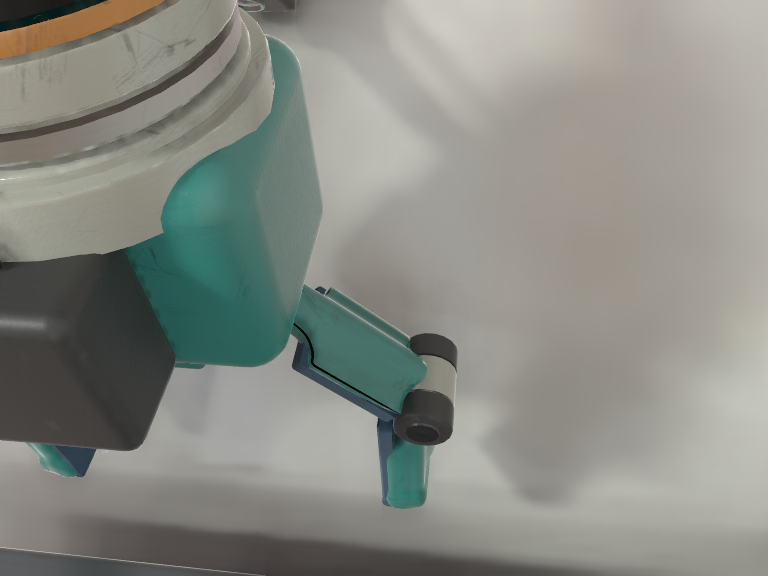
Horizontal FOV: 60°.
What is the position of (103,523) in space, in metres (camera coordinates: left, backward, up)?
(0.119, -0.285, -0.100)

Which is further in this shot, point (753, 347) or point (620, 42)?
point (753, 347)

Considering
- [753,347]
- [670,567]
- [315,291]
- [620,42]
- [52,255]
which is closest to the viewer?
[52,255]

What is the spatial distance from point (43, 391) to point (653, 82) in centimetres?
18.3

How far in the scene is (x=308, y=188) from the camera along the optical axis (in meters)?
0.142

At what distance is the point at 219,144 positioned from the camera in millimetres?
104

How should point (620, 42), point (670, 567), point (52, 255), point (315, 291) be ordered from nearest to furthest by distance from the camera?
point (52, 255) < point (315, 291) < point (620, 42) < point (670, 567)

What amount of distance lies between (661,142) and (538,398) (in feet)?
0.313

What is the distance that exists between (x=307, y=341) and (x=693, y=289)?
0.447 ft

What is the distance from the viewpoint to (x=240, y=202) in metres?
0.104

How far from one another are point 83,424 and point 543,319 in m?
0.159

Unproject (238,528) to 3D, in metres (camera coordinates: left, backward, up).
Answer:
(0.060, -0.276, -0.099)

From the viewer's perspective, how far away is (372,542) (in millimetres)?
269

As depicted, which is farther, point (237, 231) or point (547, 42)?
point (547, 42)

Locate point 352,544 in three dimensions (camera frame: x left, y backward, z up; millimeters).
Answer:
(13, -270, -103)

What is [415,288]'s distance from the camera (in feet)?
0.764

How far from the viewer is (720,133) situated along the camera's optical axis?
20.4 centimetres

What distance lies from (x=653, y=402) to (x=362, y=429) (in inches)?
4.12

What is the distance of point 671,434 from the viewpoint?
0.237 metres

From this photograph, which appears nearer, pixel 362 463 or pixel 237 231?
pixel 237 231

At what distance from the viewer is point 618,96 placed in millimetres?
205

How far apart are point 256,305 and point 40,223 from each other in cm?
3.7

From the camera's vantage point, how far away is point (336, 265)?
23.4cm
